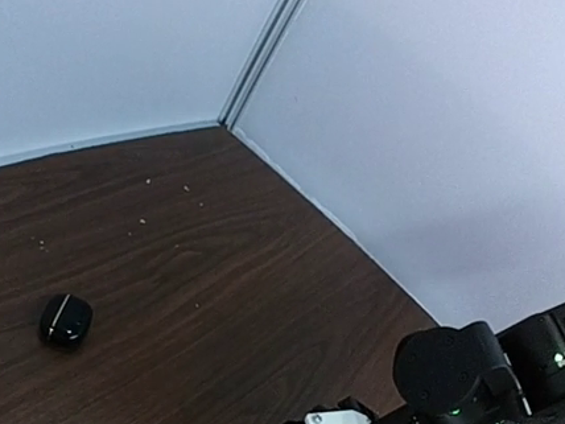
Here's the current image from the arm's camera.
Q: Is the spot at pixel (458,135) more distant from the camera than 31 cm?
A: yes
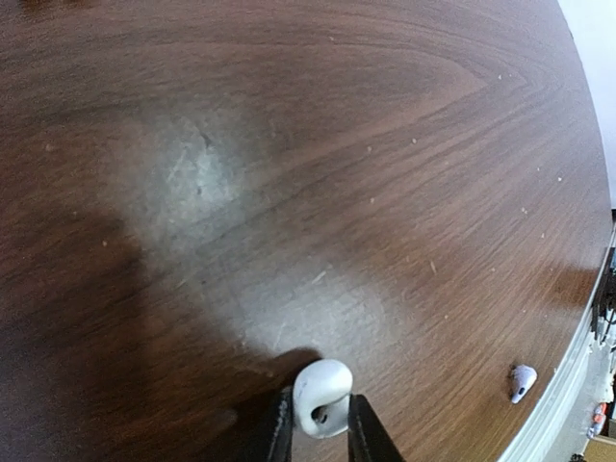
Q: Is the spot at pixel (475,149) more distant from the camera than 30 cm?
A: no
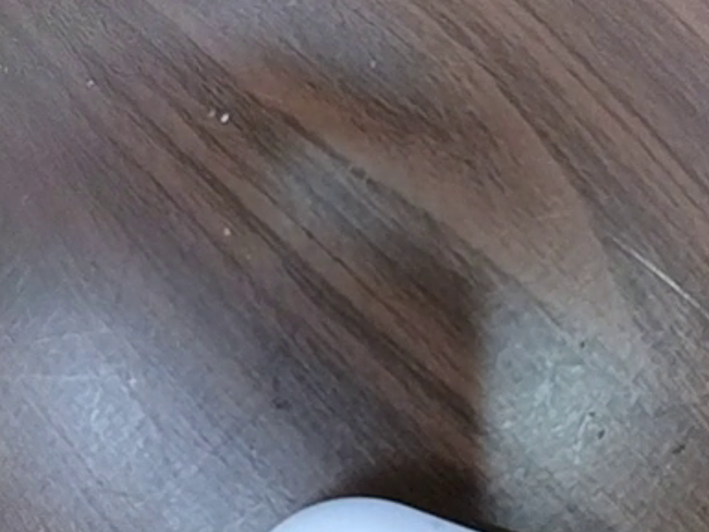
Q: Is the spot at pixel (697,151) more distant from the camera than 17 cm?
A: no
